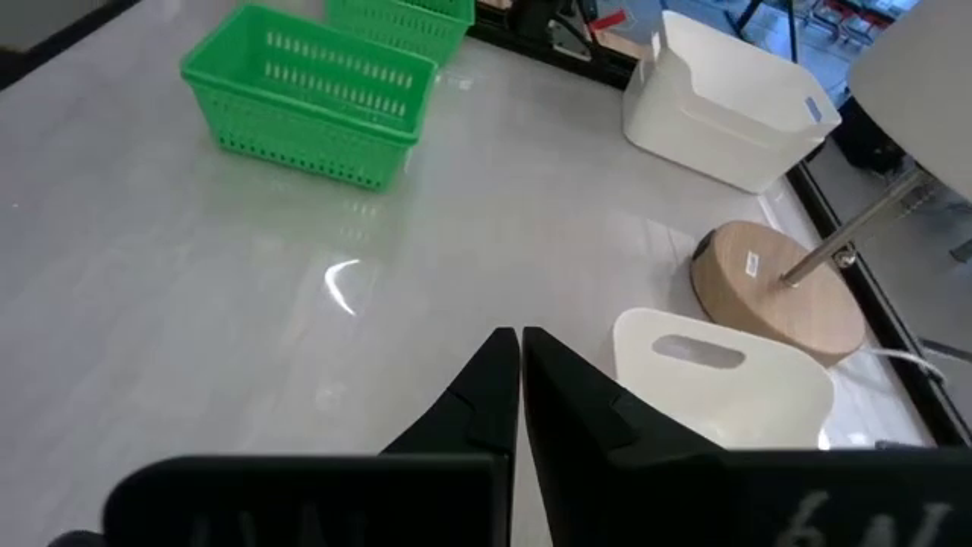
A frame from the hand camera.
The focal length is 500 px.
Prompt: Depth reading at the white basket @ [731, 111]?
Response: approximately 490mm

Prompt: how far away is the green basket @ [419, 25] from the camera in this shot
Response: approximately 486mm

Prompt: Give your best guess for how wide the white basket @ [731, 111] is.
Response: approximately 201mm

